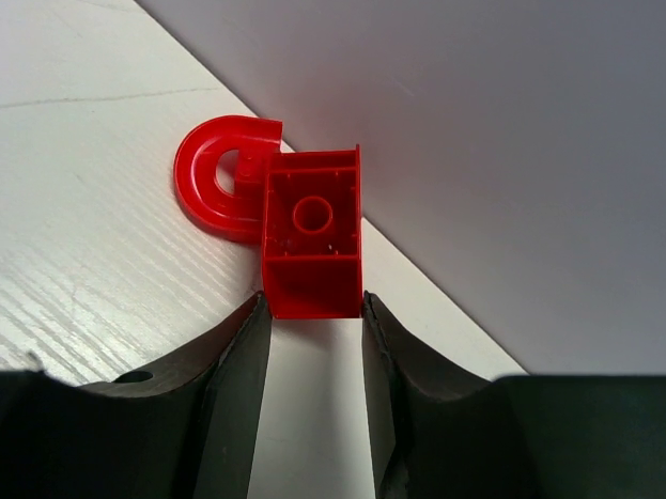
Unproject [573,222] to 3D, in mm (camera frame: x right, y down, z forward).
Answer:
(88, -10, 152)

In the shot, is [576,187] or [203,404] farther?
[576,187]

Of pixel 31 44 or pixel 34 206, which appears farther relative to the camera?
pixel 31 44

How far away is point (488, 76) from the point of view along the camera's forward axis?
0.444 ft

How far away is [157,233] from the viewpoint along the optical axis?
0.153 meters

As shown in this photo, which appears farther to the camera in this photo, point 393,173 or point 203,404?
point 393,173

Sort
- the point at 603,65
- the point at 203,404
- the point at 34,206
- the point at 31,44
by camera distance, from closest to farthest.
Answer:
the point at 203,404, the point at 603,65, the point at 34,206, the point at 31,44

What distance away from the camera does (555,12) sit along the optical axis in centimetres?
11.5

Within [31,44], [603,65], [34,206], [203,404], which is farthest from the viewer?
[31,44]

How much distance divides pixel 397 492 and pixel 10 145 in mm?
159

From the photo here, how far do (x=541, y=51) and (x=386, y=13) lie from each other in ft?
0.167

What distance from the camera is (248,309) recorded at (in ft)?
0.415

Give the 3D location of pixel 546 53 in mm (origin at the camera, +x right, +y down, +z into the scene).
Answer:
(63, -57, 123)

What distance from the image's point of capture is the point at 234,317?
0.386 ft

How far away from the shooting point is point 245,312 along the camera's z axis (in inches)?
4.82

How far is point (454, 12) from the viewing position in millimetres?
128

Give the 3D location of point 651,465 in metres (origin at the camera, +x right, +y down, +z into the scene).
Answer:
(0.023, 0.016, 0.030)

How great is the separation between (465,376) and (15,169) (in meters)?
0.153

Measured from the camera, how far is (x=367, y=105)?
0.544 feet

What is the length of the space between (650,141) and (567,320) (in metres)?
0.087

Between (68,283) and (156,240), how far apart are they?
0.031m

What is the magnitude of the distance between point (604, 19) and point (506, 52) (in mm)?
26

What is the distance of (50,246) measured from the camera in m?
0.135
